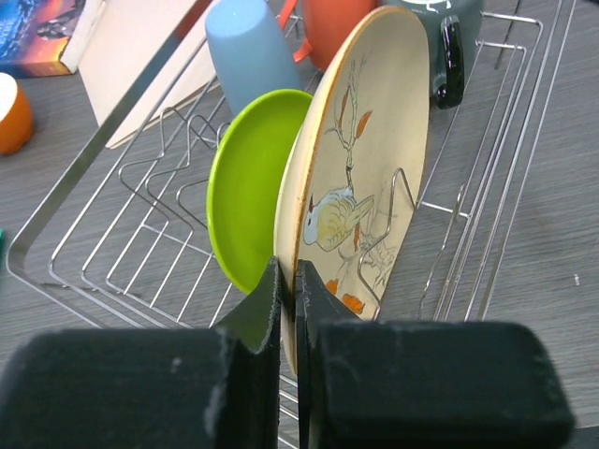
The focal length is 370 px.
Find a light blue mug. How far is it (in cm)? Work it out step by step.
Position in the image: (253, 58)
Edge pixels: (213, 63), (283, 35)
Apparent span = √((283 - 213)² + (63 - 35)²) = 75 px
Physical span ≈ 6.1 cm
Depth = focal length × physical span / apparent span = 370 × 6.1 / 75 = 30.1 cm
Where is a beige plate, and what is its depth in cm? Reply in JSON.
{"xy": [362, 131], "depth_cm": 19.9}
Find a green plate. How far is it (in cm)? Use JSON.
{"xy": [255, 149], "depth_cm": 23.4}
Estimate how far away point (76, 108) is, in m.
0.488
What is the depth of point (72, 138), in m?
0.464
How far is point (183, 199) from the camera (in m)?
0.386
